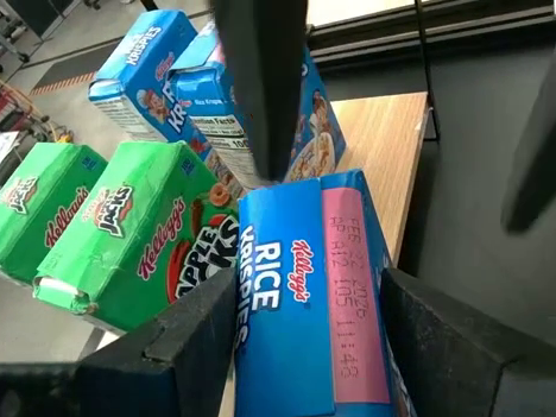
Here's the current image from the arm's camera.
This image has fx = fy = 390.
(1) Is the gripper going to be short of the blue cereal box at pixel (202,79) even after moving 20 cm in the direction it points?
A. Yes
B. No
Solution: B. No
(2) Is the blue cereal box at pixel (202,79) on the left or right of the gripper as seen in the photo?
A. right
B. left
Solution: B. left
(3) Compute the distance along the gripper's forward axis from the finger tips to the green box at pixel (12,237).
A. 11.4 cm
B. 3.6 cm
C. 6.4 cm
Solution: C. 6.4 cm
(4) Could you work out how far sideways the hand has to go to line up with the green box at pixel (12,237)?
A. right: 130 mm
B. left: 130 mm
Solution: B. left: 130 mm
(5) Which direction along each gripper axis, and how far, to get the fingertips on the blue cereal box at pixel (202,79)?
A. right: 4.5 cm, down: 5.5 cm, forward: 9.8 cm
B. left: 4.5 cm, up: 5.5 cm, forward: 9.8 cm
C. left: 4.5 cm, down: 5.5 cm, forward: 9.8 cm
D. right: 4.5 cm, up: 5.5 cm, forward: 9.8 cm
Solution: B. left: 4.5 cm, up: 5.5 cm, forward: 9.8 cm
